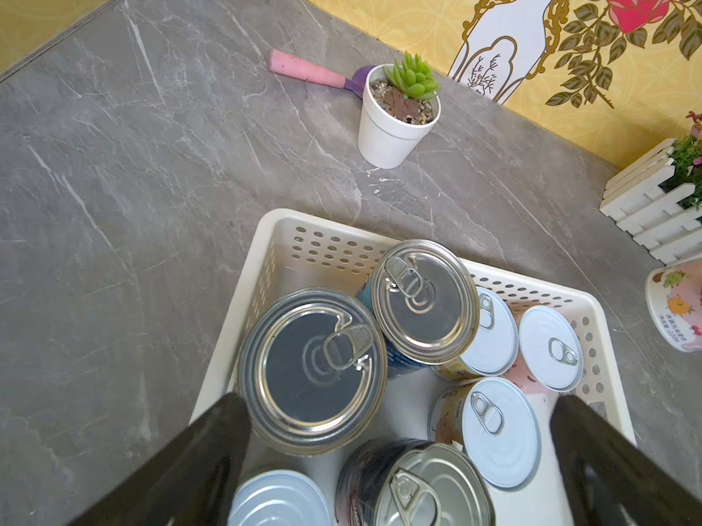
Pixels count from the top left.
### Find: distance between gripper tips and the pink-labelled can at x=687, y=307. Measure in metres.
Approx. 0.309 m.

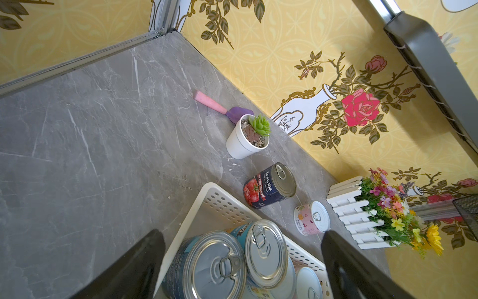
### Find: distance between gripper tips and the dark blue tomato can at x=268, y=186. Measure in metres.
Approx. 0.264 m.

